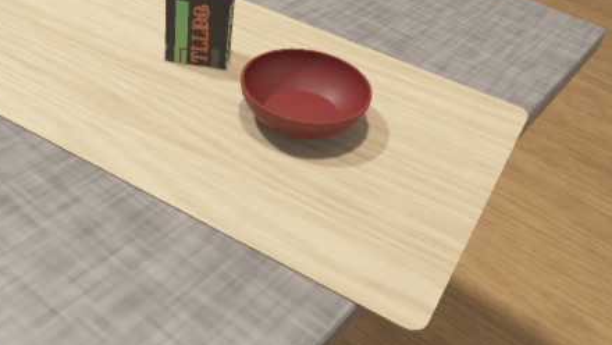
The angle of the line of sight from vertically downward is 49°.
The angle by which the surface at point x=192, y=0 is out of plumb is 0°.
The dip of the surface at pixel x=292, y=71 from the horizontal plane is 52°.
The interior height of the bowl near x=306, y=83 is 29 mm.
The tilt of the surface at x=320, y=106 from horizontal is 0°.
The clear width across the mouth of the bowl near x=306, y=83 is 100 mm.
